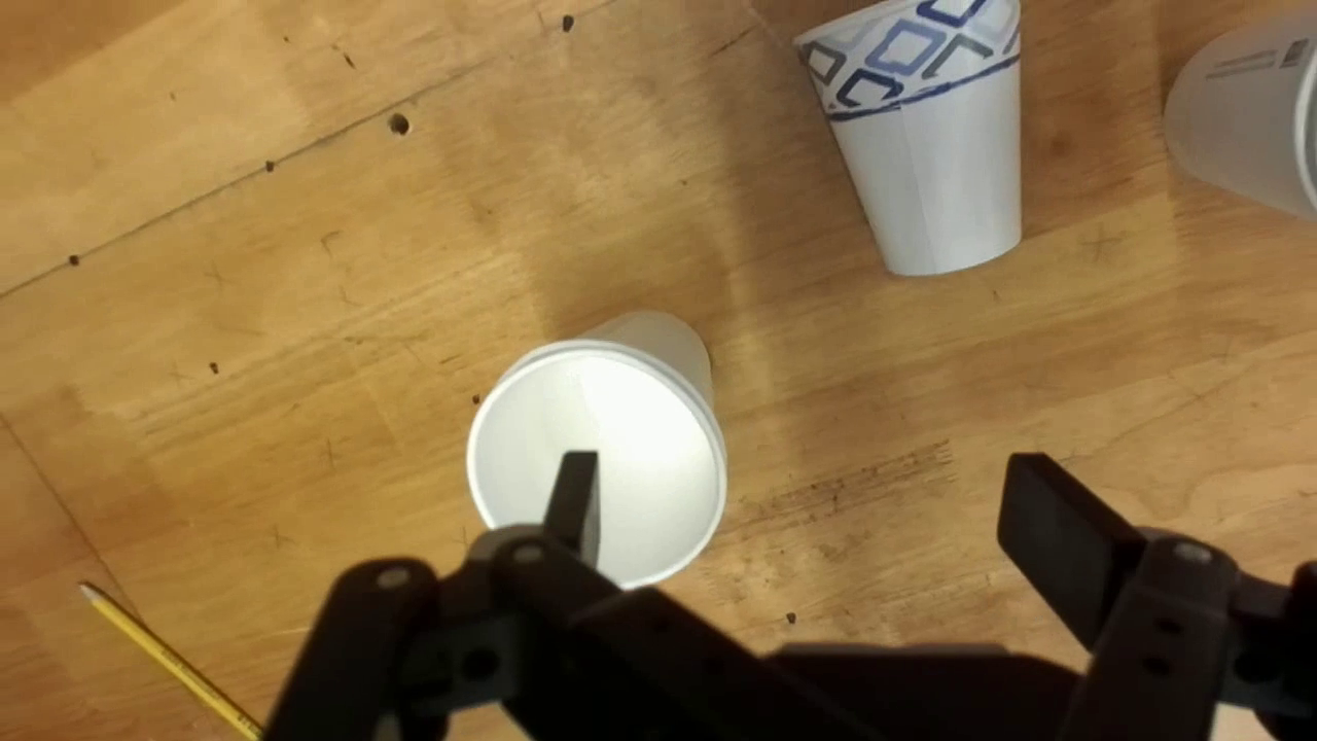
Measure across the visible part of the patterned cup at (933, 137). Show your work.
Actual span: about 6.2 cm
Edge pixels: (836, 138), (1019, 137)
Span in the image = sqrt((1019 - 836)^2 + (138 - 137)^2) = 183 px
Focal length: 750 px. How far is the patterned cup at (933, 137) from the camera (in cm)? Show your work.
Depth = focal length * actual span / span in the image = 750 * 6.2 / 183 = 25.4 cm
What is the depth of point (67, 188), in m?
0.376
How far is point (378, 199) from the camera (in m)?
0.355
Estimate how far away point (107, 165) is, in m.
0.369
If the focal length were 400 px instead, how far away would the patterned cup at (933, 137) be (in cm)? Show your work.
Depth = focal length * actual span / span in the image = 400 * 6.2 / 183 = 13.6 cm
